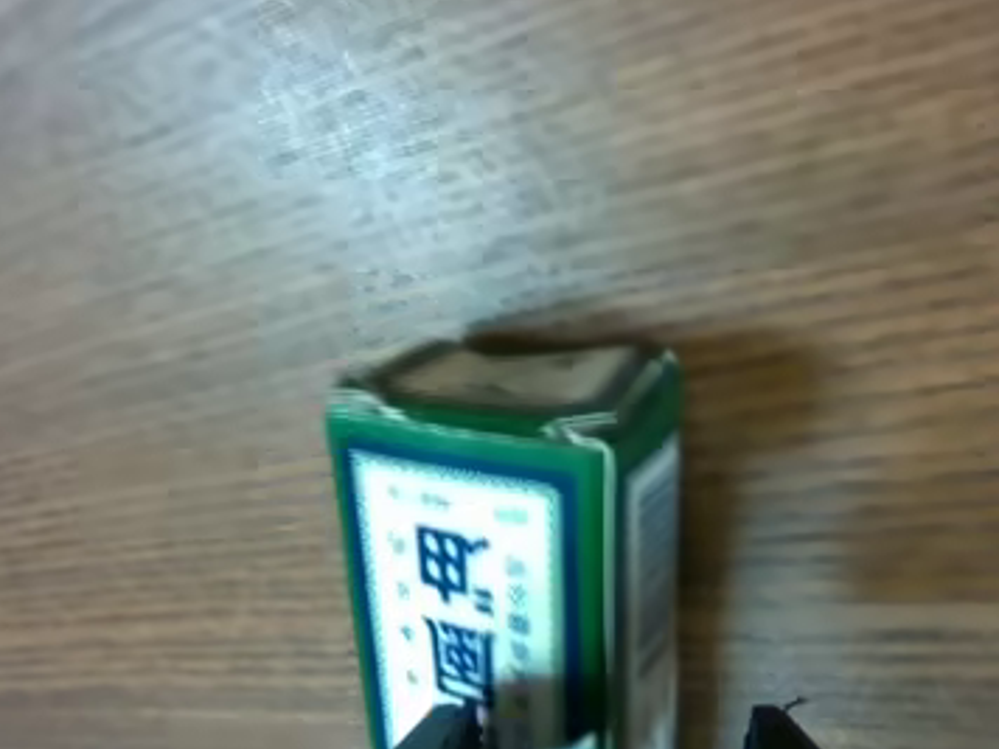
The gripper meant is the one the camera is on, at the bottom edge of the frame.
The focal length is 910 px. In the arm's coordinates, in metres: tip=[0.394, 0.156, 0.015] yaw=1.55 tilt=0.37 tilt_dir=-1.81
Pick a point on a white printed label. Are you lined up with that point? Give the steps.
White printed label: at (458, 525)
Spot straight below the gripper: (606, 746)
Error right in the picture ≈ -0.015 m
Error up in the picture ≈ 0.024 m
Picture right, in the arm's axes = (cos(yaw), sin(yaw)) = (cos(1.55), sin(1.55)) = (0.021, 1.000)
Picture up, in the arm's axes = (-sin(yaw), cos(yaw)) = (-1.000, 0.021)
Move = error right × picture right + error up × picture up = -0.015 × (0.021, 1.000) + 0.024 × (-1.000, 0.021) = (-0.024, -0.014) m
Target = tip + move = (0.394, 0.156) + (-0.024, -0.014) = (0.370, 0.142) m
Distance to move = √((-0.024)² + (-0.014)²) = 0.028 m
Lined up (within 0.02 m)? 0.028 ≥ 0.02, so no
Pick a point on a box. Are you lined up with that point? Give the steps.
Box: at (500, 444)
Spot straight below the gripper: (606, 746)
Error right in the picture ≈ -0.011 m
Error up in the picture ≈ 0.033 m
Picture right, in the arm's axes = (cos(yaw), sin(yaw)) = (cos(1.55), sin(1.55)) = (0.021, 1.000)
Picture up, in the arm's axes = (-sin(yaw), cos(yaw)) = (-1.000, 0.021)
Move = error right × picture right + error up × picture up = -0.011 × (0.021, 1.000) + 0.033 × (-1.000, 0.021) = (-0.033, -0.010) m
Target = tip + move = (0.394, 0.156) + (-0.033, -0.010) = (0.361, 0.146) m
Distance to move = √((-0.033)² + (-0.010)²) = 0.034 m
Lined up (within 0.02 m)? 0.034 ≥ 0.02, so no
